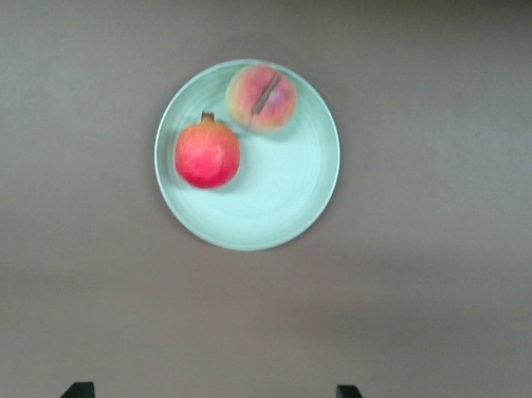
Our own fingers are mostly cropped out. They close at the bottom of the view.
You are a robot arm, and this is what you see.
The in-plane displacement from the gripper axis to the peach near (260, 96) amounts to 3.0 cm to the right and 19.1 cm up.
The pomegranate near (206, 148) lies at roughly 45.4 cm from the camera.
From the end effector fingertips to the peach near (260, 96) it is 36.9 cm.
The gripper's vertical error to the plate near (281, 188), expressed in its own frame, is 9.0 cm up.
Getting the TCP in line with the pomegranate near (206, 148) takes 3.0 cm to the left and 13.3 cm up.
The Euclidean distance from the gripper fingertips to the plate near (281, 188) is 39.5 cm.
